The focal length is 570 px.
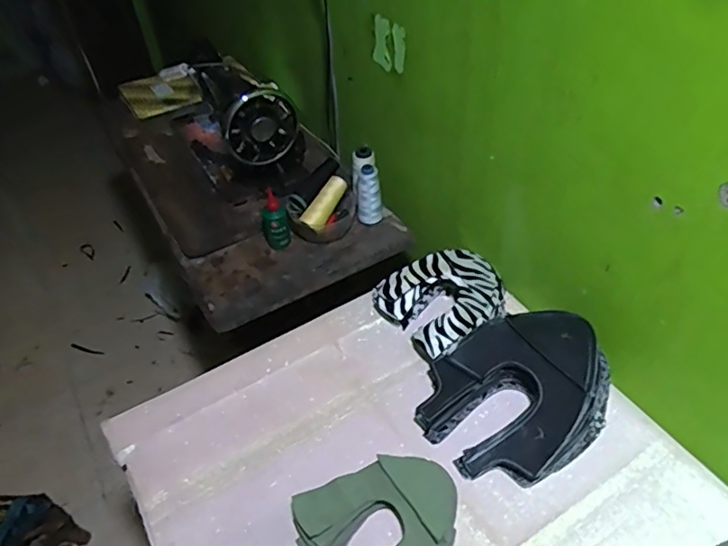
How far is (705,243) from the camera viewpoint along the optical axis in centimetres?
57.9

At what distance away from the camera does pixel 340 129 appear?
1.211 metres

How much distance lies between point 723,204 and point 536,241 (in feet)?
0.999

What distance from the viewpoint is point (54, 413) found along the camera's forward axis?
1713mm

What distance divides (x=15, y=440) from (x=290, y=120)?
4.449ft

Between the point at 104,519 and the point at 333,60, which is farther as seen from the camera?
the point at 104,519

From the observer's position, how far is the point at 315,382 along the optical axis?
82.3 centimetres

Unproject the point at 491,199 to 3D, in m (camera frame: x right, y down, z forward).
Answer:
(0.198, -0.114, 0.879)

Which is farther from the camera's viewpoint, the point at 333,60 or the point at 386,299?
the point at 333,60

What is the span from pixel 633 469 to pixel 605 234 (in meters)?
0.291

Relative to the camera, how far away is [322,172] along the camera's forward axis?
105.5 cm

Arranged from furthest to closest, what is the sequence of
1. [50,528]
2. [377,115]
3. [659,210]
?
[50,528], [377,115], [659,210]

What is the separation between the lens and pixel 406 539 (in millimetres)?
625

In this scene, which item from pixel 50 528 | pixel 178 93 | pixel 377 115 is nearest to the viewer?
pixel 377 115

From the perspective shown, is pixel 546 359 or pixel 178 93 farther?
pixel 178 93

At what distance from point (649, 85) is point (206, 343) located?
62.97 inches

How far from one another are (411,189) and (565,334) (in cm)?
44.2

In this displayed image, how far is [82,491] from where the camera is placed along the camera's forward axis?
5.005ft

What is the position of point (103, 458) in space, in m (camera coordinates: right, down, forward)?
(-0.726, 0.515, 1.580)

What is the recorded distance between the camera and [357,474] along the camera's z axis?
682 millimetres

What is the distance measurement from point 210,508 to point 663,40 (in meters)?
0.714

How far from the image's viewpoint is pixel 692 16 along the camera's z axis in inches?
19.64

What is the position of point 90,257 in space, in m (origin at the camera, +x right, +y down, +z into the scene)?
(-1.186, -0.068, 2.462)
